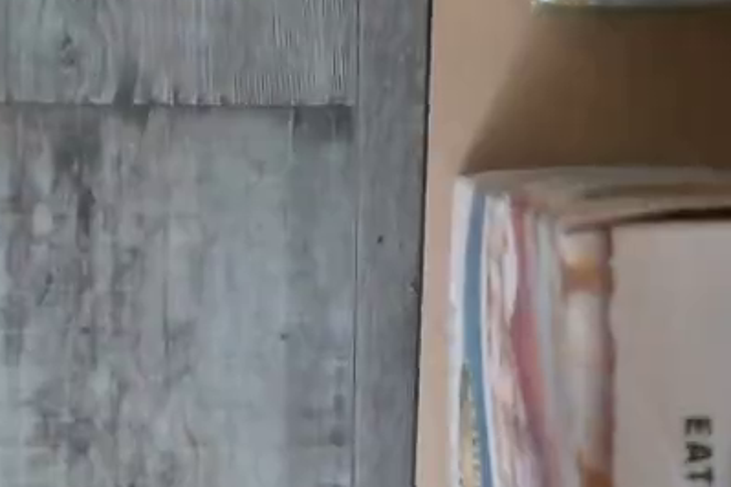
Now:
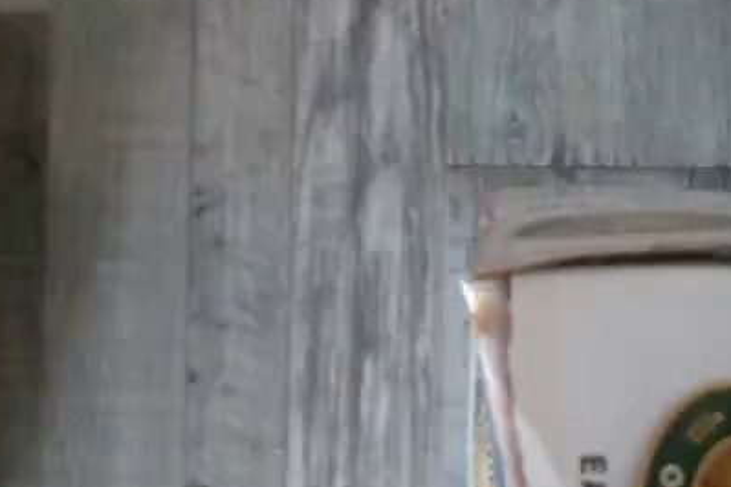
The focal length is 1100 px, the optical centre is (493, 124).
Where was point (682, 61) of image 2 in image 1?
out of view
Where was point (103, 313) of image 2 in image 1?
out of view
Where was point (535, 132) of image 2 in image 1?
[95, 59]
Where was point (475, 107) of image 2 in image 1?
[15, 25]
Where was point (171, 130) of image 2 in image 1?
out of view
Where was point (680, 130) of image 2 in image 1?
[286, 59]
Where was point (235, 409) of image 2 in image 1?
out of view
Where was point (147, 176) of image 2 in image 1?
out of view
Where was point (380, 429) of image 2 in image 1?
out of view
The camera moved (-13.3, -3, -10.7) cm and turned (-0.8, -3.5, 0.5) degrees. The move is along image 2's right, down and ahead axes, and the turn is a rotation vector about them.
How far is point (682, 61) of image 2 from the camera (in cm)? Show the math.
Same point in image 1: out of view, so can't triangulate
Depth ≈ 49.7 cm
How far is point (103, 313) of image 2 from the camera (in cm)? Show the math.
Same point in image 1: out of view, so can't triangulate
Depth ≈ 50.8 cm
